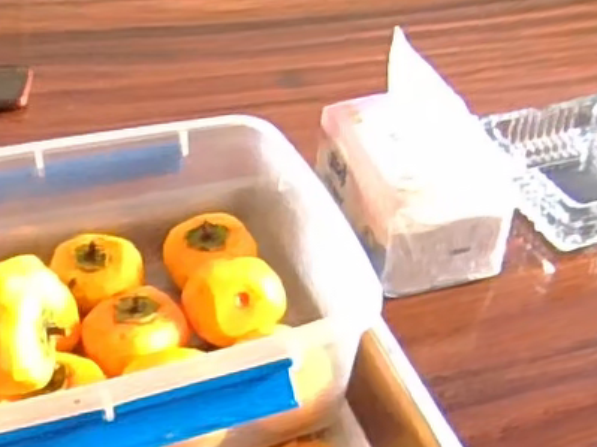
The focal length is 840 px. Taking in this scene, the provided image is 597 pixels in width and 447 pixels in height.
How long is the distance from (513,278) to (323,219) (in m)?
0.208

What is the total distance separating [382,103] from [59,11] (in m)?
0.470

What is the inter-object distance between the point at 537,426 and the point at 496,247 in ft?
0.475

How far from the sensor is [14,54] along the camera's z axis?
2.818 feet

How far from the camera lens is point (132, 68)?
85.8 cm

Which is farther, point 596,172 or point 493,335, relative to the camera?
point 596,172

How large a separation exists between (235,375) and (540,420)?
213 mm

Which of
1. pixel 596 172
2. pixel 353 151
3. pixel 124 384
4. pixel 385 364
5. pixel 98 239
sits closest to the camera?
pixel 124 384

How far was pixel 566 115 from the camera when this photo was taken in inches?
29.34

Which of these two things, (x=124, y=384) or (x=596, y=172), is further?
(x=596, y=172)

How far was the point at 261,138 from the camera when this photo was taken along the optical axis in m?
0.560

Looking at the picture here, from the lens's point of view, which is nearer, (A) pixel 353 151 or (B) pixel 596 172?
(A) pixel 353 151

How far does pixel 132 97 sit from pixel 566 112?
0.407 metres

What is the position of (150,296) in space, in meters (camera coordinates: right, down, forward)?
(-0.092, 0.046, 0.517)

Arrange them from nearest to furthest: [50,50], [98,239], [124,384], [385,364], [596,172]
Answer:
[124,384]
[385,364]
[98,239]
[596,172]
[50,50]

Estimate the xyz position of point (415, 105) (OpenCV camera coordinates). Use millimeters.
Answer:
(84, -85, 609)

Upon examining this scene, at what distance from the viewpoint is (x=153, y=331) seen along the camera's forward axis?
1.638ft

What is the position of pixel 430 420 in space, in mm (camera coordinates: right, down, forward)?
(72, 108, 452)

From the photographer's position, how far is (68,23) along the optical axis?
0.913 metres

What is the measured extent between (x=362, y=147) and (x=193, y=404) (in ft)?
0.874

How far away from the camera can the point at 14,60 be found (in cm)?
85.0

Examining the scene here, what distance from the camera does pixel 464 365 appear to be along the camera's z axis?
21.80 inches

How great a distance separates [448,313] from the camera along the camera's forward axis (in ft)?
1.951
